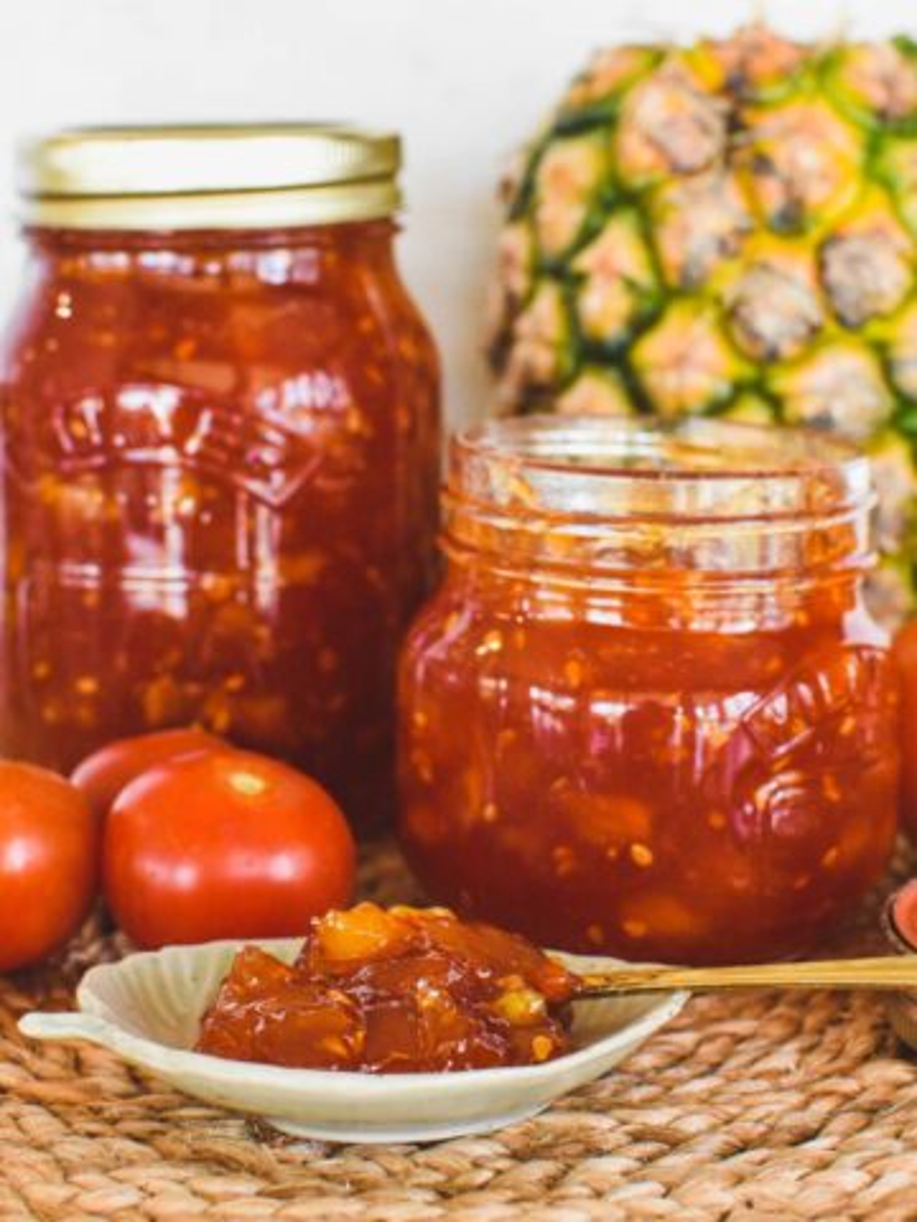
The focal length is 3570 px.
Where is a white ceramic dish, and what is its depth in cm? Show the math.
Position in the image: (332, 1098)
Edge pixels: (21, 1022), (622, 1057)
Size in the image = √((622 - 21)² + (1057 - 1022)²) = 602 px
Real size ≈ 10.1 cm
Depth = focal length · real size / size in the image = 3570 · 10.1 / 602 = 59.9 cm
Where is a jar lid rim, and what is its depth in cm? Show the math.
Position in the image: (658, 446)
Edge pixels: (454, 441), (867, 462)
Size in the image = √((867 - 454)² + (462 - 441)²) = 414 px
Real size ≈ 8.3 cm
Depth = focal length · real size / size in the image = 3570 · 8.3 / 414 = 71.6 cm
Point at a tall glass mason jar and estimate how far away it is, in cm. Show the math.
Position in the image: (650, 688)
Edge pixels: (635, 423), (666, 958)
Size in the image = √((666 - 635)² + (958 - 423)²) = 536 px
Real size ≈ 10.0 cm
Depth = focal length · real size / size in the image = 3570 · 10.0 / 536 = 66.6 cm
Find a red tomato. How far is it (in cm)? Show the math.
Position in the image: (225, 851)
Edge pixels: (105, 859), (352, 841)
Size in the image = √((352 - 105)² + (859 - 841)²) = 248 px
Real size ≈ 4.6 cm
Depth = focal length · real size / size in the image = 3570 · 4.6 / 248 = 66.2 cm
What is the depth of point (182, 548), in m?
0.722
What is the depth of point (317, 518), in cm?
72.9
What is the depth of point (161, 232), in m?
0.711
